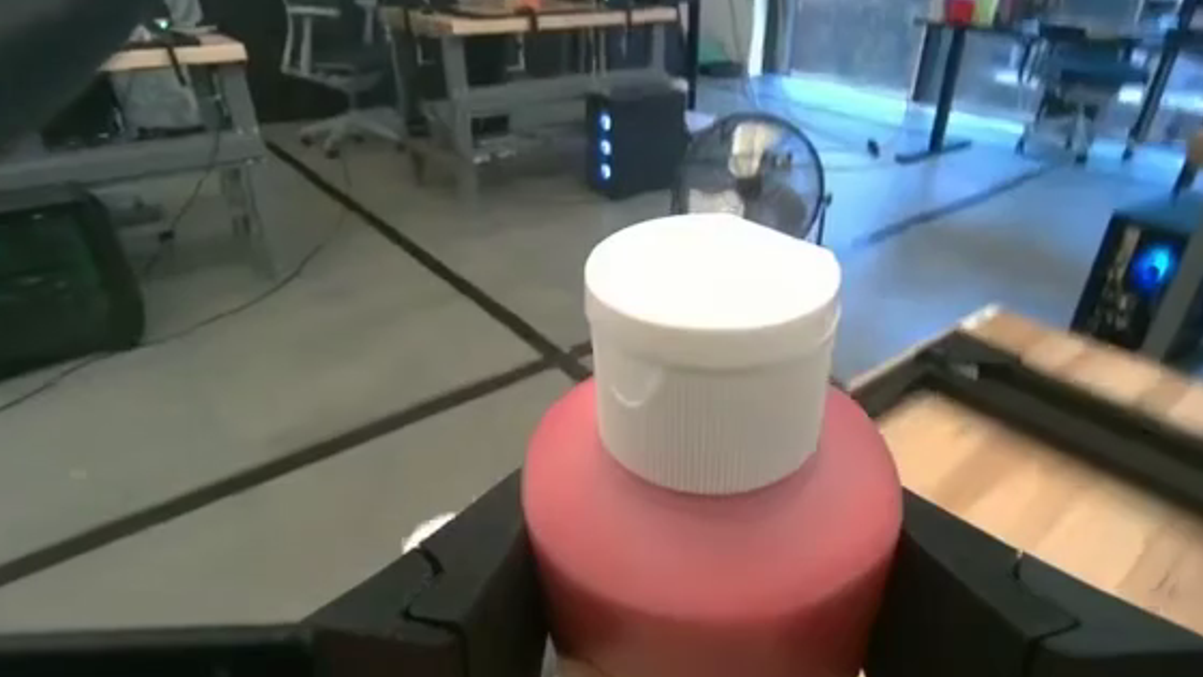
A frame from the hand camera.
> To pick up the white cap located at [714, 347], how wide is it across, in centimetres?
Approximately 2.4 centimetres.
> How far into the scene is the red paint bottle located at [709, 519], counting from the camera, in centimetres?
Approximately 7.3 centimetres.
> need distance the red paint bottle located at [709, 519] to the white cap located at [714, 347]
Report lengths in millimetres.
Approximately 20 millimetres.
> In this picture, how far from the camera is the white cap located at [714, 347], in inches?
Approximately 2.5 inches.
